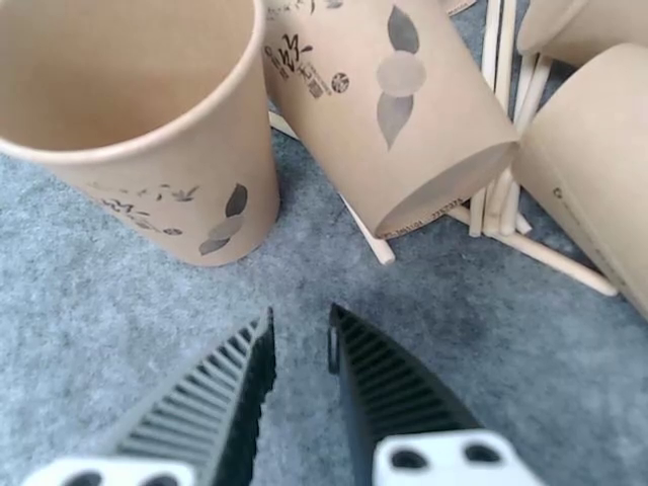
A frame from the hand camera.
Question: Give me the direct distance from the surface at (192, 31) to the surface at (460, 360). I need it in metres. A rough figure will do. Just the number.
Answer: 0.13

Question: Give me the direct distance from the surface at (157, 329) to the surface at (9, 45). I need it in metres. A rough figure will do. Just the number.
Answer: 0.09

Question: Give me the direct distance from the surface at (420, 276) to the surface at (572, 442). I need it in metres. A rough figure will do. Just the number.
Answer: 0.07

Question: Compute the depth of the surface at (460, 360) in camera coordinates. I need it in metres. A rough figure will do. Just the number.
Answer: 0.15

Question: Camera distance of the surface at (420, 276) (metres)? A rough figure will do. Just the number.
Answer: 0.16

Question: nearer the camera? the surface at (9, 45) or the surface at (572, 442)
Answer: surface at (9, 45)

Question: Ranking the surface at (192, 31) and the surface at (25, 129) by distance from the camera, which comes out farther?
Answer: surface at (192, 31)

